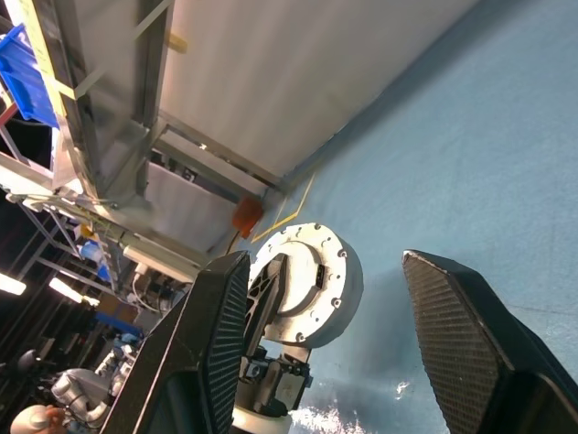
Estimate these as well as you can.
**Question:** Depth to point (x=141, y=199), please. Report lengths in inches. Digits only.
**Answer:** 39.9

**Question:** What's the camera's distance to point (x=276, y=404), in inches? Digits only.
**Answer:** 9.7

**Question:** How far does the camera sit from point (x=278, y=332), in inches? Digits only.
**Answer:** 10.1

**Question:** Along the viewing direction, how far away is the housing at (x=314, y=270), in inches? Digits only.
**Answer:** 9.8

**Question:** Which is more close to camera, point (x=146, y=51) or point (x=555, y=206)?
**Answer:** point (x=555, y=206)

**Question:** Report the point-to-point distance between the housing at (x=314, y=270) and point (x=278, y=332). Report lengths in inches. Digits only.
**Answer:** 2.0

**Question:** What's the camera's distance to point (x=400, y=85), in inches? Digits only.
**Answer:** 23.6

